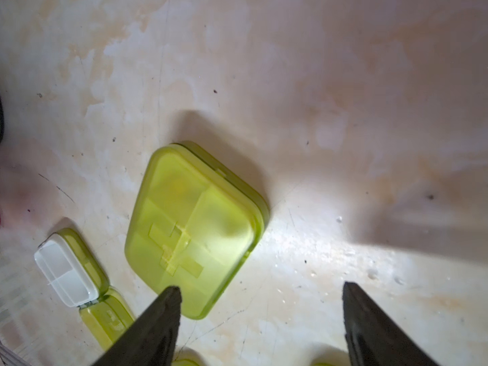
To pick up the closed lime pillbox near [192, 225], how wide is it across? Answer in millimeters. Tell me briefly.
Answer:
I'd say 69 millimeters.
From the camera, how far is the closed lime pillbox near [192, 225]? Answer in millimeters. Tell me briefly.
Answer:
120 millimeters, roughly.
